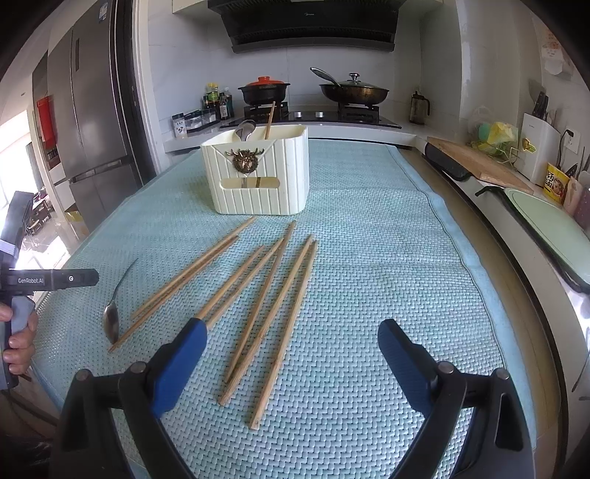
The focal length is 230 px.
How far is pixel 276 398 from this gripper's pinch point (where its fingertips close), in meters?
0.09

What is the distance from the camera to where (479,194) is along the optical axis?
0.31 metres

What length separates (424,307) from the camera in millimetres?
215

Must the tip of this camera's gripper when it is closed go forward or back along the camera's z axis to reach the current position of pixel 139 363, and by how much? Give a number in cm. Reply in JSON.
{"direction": "back", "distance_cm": 6.4}

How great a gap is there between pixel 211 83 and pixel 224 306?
1.36m

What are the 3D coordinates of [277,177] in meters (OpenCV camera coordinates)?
(-0.021, -0.113, 0.320)

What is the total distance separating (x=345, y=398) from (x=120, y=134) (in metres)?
1.23

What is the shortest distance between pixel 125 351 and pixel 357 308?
260mm

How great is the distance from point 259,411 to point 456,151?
0.67 meters

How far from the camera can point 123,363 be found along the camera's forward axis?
0.17 meters

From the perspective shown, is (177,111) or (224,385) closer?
(224,385)

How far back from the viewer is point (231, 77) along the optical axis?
103.5 centimetres

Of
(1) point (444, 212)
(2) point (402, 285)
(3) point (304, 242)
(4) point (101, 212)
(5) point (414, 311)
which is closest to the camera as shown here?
(5) point (414, 311)

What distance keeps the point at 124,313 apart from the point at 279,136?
388 mm

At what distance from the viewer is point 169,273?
278 mm

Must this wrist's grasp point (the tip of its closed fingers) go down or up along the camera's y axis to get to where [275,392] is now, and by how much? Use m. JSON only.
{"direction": "down", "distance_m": 0.078}

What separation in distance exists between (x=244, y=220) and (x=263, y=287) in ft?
0.51

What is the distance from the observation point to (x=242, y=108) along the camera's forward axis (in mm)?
1170

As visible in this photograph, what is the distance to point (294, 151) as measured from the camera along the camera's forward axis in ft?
0.97

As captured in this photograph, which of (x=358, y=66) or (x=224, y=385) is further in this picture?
(x=358, y=66)

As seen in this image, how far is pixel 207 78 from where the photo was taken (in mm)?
1005

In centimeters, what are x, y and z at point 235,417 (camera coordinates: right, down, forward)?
(-4.6, 13.2, 14.5)

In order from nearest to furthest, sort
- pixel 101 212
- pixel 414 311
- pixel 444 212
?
1. pixel 414 311
2. pixel 444 212
3. pixel 101 212

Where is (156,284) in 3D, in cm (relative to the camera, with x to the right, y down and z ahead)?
(-18.1, 4.0, 26.2)

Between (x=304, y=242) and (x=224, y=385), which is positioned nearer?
(x=224, y=385)

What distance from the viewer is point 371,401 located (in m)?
0.15

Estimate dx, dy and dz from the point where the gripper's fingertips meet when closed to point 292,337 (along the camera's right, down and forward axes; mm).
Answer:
(0, 42, 75)
